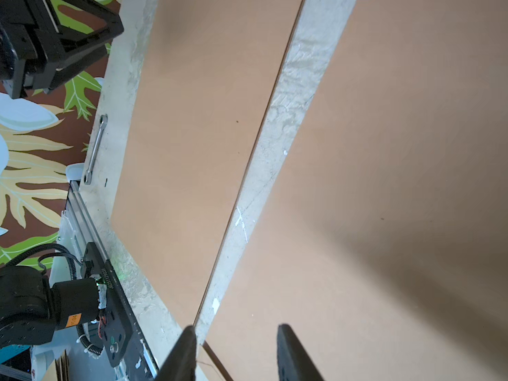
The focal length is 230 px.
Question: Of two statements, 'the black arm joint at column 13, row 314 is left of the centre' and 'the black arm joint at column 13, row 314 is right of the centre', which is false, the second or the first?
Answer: the second

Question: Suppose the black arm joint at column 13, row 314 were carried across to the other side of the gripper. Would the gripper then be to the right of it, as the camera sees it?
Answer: no

